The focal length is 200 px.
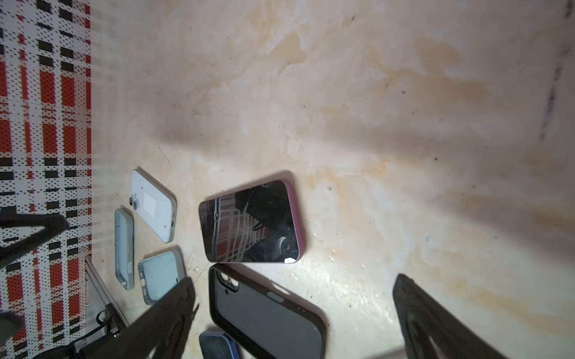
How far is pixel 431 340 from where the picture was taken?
7.3 centimetres

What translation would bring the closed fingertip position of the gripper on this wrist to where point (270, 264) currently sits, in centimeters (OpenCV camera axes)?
(-2.0, 3.5, 11.0)

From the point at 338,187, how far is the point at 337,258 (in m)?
0.054

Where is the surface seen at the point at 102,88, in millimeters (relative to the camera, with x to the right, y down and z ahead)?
(-427, -185, 454)

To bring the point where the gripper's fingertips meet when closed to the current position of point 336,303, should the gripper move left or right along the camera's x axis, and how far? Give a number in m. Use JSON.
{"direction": "right", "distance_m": 0.038}

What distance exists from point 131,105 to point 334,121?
15.80 inches

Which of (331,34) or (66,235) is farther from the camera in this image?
(66,235)

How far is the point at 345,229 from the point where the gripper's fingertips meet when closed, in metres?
0.078

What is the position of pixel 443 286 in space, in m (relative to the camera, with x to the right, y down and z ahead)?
(0.095, 0.065, 0.126)

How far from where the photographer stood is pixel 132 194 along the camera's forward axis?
1.217 ft

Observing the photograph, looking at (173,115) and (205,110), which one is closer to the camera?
(205,110)

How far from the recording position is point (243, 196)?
207 millimetres

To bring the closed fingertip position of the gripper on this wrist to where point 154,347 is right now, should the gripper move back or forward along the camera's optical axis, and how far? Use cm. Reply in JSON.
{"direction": "back", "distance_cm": 2.2}

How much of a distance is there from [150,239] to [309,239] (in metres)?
0.325

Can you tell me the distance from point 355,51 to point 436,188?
0.343 ft

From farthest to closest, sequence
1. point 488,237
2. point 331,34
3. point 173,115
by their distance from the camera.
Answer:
point 173,115 → point 331,34 → point 488,237

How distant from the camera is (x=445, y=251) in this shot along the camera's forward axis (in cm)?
12.4

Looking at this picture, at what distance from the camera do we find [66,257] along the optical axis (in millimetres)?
578

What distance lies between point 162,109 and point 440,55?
1.126ft

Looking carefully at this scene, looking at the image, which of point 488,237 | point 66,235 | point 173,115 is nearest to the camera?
point 488,237

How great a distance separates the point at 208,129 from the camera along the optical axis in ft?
0.812

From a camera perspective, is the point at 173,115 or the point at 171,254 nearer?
the point at 173,115

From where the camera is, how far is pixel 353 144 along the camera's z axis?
0.497 ft

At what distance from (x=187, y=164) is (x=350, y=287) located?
245mm

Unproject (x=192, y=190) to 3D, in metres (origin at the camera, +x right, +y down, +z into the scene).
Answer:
(-0.135, 0.019, 0.275)

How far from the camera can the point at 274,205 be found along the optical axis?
181 mm

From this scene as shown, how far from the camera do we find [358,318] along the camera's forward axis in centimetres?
15.7
